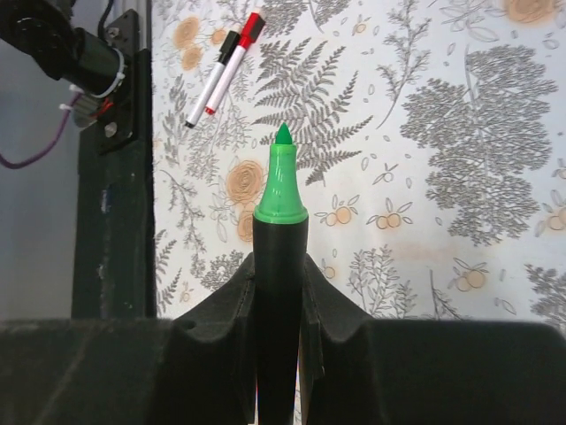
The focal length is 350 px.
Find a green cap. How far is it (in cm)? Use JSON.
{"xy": [279, 207], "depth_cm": 9.9}
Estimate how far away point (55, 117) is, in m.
0.51
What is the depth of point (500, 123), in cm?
21.6
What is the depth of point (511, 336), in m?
0.03
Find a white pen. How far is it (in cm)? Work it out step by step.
Pixel: (233, 39)
Edge pixels: (188, 127), (239, 25)
Apparent size = √((239 − 188)² + (127 − 25)²) = 114 px
Real size ≈ 11.7 cm
Depth = focal length × real size / apparent size = 350 × 11.7 / 114 = 35.9 cm
